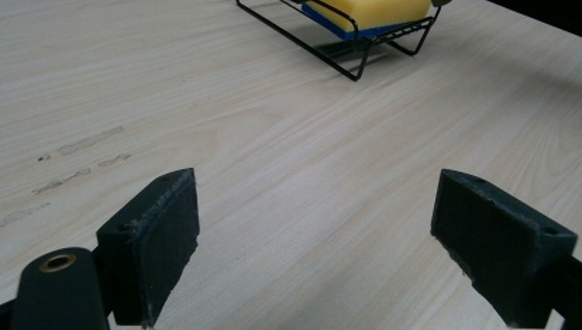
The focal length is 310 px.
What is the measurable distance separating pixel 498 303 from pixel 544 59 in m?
0.45

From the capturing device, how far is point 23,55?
25.2 centimetres

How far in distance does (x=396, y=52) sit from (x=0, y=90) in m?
0.36

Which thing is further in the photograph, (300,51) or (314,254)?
(300,51)

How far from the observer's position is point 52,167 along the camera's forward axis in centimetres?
18.5

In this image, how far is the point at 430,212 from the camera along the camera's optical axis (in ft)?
0.66

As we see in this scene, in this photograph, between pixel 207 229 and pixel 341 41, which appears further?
pixel 341 41

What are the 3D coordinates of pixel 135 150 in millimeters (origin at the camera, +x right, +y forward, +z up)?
(-103, 202, 10)

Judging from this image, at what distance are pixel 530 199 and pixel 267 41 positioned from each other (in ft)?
0.89

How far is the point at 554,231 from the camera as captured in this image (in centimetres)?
6.3

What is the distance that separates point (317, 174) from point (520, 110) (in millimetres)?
235

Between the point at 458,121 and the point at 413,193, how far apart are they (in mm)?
108

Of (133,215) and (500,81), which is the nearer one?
(133,215)

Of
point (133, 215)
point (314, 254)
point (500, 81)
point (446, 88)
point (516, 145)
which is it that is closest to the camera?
point (133, 215)

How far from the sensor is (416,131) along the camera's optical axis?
25.6cm

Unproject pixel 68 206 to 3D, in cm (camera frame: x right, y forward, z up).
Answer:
(-12.5, 16.9, -2.3)

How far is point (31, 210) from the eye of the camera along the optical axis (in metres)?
0.16

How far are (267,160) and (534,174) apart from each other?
21.1 centimetres

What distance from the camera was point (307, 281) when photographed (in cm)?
16.0

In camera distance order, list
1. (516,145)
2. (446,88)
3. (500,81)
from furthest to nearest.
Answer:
(500,81), (446,88), (516,145)

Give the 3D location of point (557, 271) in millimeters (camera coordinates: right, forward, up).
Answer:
(56, 64, -22)

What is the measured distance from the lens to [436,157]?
238mm

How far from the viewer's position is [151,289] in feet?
0.23
